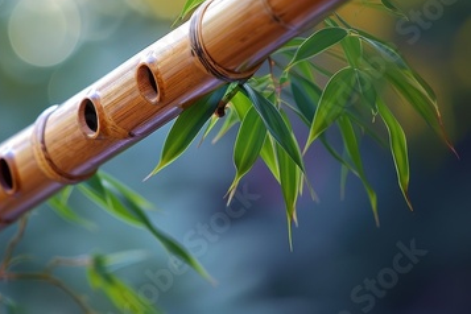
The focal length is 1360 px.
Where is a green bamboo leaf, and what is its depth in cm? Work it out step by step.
Position in the image: (397, 148)
Edges: (383, 102), (412, 209)
Apparent size = sqrt((412 - 383)**2 + (209 - 102)**2) = 111 px
Actual size ~ 4.7 cm
Distance = focal length * actual size / apparent size = 1360 * 4.7 / 111 = 57.6 cm
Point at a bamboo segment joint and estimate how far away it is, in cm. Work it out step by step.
Position in the image: (203, 53)
Edges: (191, 16), (231, 82)
Apparent size = sqrt((231 - 191)**2 + (82 - 16)**2) = 77 px
Actual size ~ 2.9 cm
Distance = focal length * actual size / apparent size = 1360 * 2.9 / 77 = 51.2 cm
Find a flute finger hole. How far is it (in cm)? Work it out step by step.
Position in the image: (148, 83)
Edges: (141, 65), (153, 103)
Apparent size = sqrt((153 - 141)**2 + (103 - 65)**2) = 40 px
Actual size ~ 1.6 cm
Distance = focal length * actual size / apparent size = 1360 * 1.6 / 40 = 54.4 cm
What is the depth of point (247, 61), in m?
0.513
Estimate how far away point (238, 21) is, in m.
0.502
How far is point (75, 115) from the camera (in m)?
0.583
